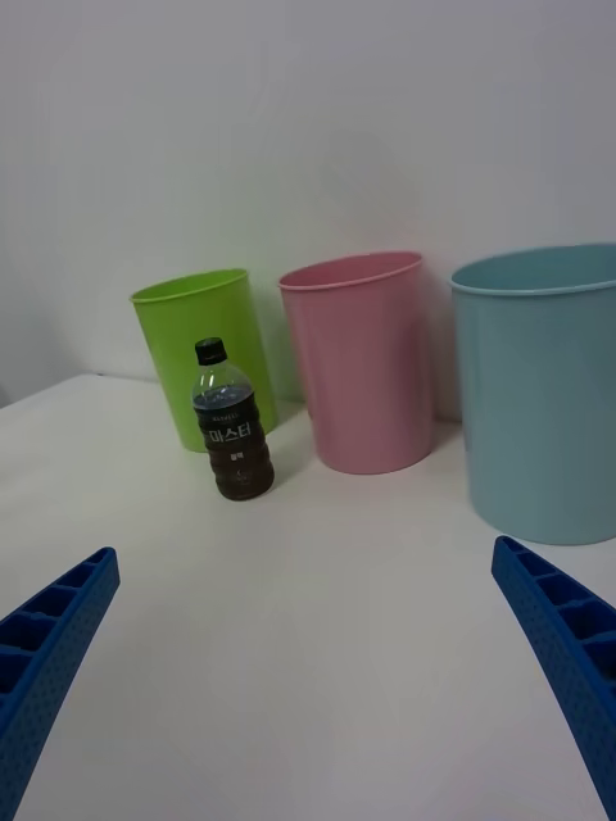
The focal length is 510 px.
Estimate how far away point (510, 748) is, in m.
0.285
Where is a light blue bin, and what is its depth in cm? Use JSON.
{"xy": [546, 391], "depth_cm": 36.5}
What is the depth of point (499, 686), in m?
0.319
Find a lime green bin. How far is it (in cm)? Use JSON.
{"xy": [198, 314], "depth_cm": 61.5}
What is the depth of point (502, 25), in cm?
44.6
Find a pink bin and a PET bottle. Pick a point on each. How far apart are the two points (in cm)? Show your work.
Pink bin: at (357, 361), depth: about 51.6 cm
PET bottle: at (234, 422), depth: about 53.5 cm
Offset in the image plane: about 14.3 cm
Depth offset = 53.5 - 51.6 = 1.9 cm
Distance = sqrt(offset in the image plane^2 + depth offset^2) = sqrt(14.3^2 + 1.9^2) = 14.4 cm
